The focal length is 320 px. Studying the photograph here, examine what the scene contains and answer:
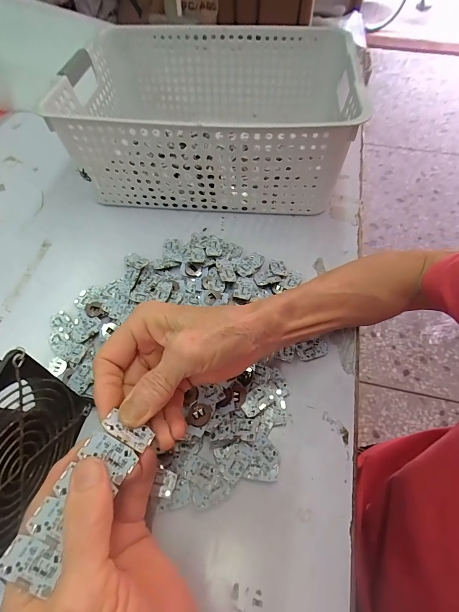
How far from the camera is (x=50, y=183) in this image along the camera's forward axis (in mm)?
471

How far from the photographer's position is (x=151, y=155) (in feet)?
1.163

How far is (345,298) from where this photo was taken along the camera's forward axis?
0.912ft

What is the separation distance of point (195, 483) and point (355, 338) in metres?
0.197

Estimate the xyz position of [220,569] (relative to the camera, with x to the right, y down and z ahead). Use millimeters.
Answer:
(-6, 182, 227)

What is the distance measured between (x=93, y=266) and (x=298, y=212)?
25.9cm

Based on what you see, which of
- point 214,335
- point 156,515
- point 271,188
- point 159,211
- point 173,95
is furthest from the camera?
point 173,95

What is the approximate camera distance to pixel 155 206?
1.409ft

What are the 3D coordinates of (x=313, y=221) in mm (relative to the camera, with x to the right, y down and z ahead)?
(107, -108, 414)

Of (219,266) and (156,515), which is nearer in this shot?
(156,515)

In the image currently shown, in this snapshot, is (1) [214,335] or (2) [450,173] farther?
(2) [450,173]

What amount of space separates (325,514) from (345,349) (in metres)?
0.140

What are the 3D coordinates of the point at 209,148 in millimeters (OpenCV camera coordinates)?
(-20, -163, 335)

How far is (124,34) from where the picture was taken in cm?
46.1

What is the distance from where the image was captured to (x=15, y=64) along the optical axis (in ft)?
2.235

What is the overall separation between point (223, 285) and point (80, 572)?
0.245 m

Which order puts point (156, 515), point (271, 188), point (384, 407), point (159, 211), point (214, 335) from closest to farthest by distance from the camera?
point (214, 335)
point (156, 515)
point (271, 188)
point (159, 211)
point (384, 407)

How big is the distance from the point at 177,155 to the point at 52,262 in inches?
7.65

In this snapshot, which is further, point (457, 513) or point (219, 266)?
point (219, 266)

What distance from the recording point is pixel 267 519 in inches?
9.53

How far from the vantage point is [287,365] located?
30.5cm

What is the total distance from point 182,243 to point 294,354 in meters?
0.190

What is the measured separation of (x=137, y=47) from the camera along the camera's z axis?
47.9 centimetres
